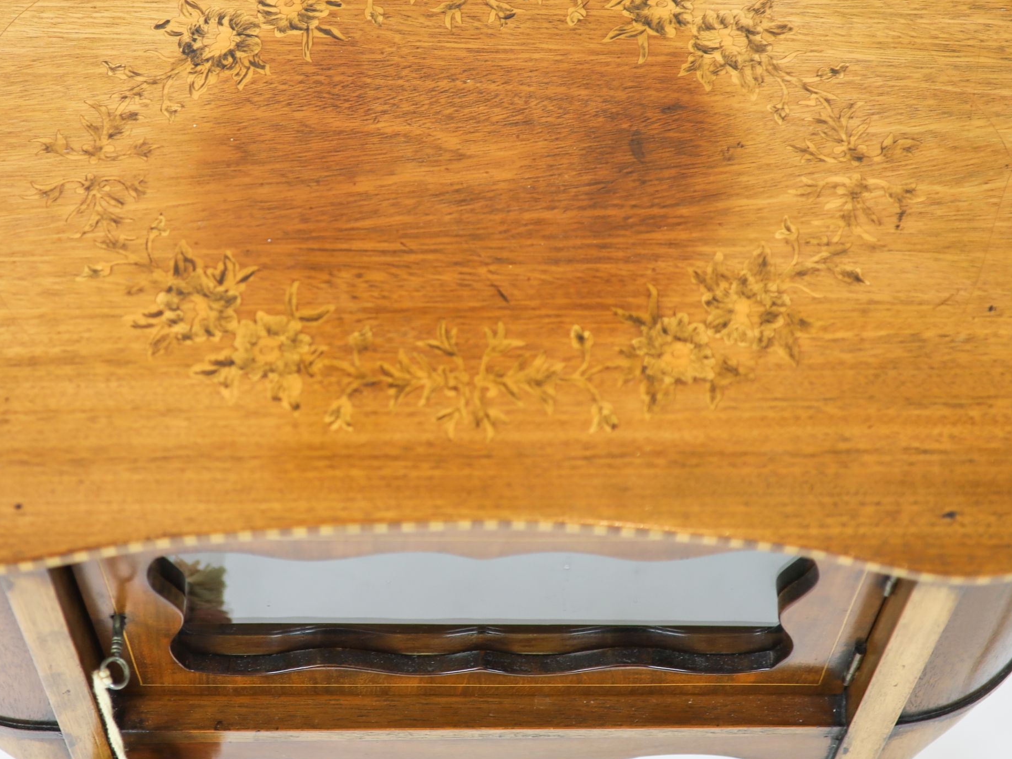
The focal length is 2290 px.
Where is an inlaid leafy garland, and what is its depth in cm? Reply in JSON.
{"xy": [499, 362], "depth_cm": 86.4}
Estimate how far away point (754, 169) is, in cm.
91.3
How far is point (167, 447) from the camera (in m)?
0.845
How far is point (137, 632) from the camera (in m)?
0.923
